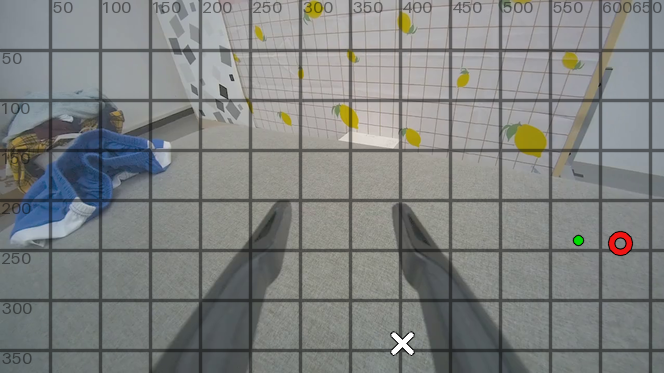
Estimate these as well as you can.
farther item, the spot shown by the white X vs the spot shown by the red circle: the spot shown by the red circle
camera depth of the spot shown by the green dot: 21.8 cm
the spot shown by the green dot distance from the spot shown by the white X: 18.6 cm
